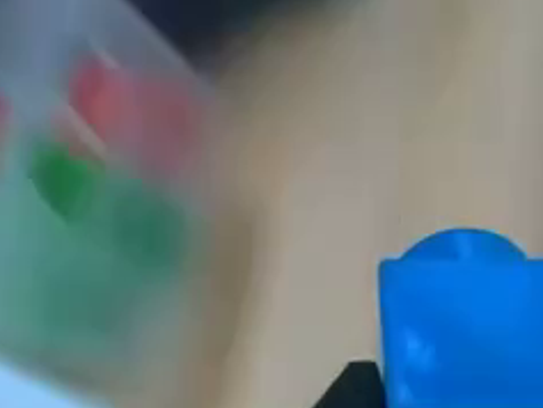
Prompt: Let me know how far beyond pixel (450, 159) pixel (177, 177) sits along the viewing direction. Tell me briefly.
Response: Around 3.0 inches, I think.

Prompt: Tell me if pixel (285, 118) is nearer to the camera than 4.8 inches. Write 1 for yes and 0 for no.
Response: 0

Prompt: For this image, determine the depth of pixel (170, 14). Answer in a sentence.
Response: It's roughly 11.1 inches from the lens.

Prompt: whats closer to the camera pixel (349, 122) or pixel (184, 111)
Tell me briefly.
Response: Pixel (349, 122), I think.

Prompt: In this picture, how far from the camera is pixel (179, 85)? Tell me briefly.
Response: Roughly 11.0 inches from the viewpoint.

